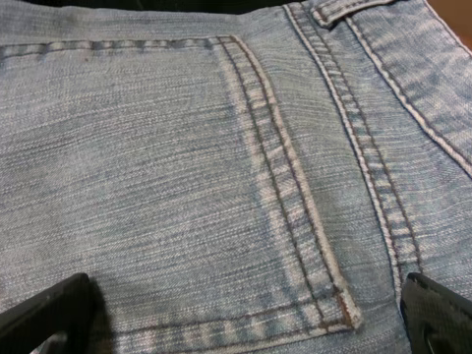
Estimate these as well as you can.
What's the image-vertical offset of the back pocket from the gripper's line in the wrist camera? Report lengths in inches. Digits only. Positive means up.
0.9
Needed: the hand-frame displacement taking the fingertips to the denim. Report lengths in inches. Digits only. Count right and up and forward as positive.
[-1.4, 0.9, 1.4]
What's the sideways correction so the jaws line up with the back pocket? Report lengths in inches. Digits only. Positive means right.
-1.8
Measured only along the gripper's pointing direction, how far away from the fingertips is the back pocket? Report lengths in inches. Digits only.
1.3
